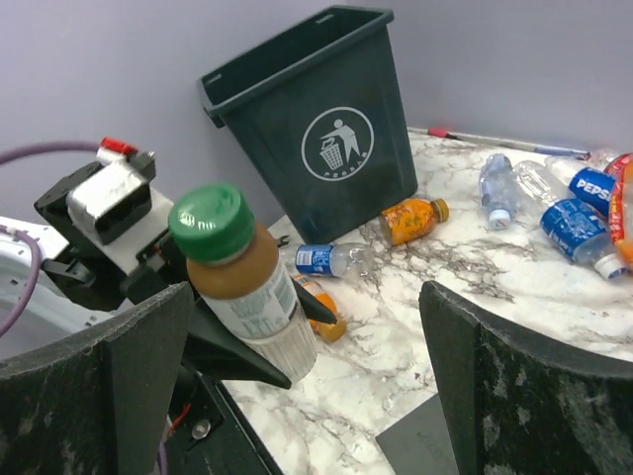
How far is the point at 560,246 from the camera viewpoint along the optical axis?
541mm

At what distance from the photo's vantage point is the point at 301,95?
586 mm

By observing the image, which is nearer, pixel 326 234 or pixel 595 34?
pixel 595 34

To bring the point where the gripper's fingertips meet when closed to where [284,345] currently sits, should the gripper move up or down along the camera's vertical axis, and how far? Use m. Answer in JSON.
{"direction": "down", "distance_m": 0.048}

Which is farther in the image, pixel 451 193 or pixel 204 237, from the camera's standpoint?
pixel 451 193

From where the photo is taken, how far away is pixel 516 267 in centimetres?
57.6

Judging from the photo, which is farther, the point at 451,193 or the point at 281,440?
the point at 451,193

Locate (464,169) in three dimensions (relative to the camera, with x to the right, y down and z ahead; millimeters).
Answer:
(296, -145, 791)

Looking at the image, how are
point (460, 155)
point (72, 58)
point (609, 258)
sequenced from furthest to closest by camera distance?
point (460, 155) → point (72, 58) → point (609, 258)

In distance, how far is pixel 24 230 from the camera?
1.330 feet

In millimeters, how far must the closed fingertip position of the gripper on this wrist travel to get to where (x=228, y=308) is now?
81

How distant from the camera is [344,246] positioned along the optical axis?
0.68 metres

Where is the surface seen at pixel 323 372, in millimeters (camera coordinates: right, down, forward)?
(6, 197, 576)

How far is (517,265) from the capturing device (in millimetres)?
576

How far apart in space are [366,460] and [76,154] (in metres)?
0.68

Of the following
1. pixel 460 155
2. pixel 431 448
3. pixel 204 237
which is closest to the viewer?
pixel 204 237

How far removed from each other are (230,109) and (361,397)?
17.58 inches

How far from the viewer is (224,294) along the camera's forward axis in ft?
0.68

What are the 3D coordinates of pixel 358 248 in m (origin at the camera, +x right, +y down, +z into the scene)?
(0.069, 0.015, 0.690)

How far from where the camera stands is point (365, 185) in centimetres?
72.5

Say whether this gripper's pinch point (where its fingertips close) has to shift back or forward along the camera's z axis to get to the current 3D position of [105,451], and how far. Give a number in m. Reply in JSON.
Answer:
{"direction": "back", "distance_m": 0.059}

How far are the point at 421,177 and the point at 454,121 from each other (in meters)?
0.18

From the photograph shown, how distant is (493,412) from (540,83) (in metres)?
0.76

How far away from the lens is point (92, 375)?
3.36 inches

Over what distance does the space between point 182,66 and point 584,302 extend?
2.531ft

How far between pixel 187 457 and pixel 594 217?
663mm

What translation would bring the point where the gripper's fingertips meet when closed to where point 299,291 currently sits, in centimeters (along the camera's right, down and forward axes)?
(-0.8, 1.6, 12.1)
